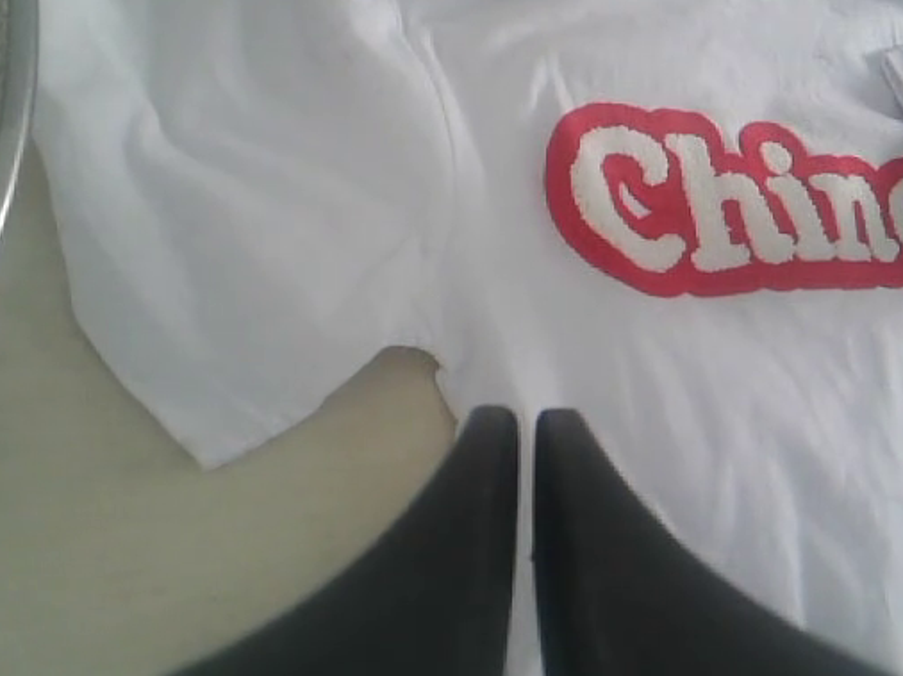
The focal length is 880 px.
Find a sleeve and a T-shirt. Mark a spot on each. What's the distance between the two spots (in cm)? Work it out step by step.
Sleeve: at (243, 131), depth ≈ 30.1 cm
T-shirt: at (691, 186), depth ≈ 37.8 cm
Difference across the image ≈ 16.6 cm
Depth difference = 37.8 - 30.1 = 7.7 cm
Distance = sqrt(difference across the image^2 + depth difference^2) = sqrt(16.6^2 + 7.7^2) = 18.3 cm
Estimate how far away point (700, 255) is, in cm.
36.6
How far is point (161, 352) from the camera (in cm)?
26.6
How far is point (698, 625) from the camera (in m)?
0.064
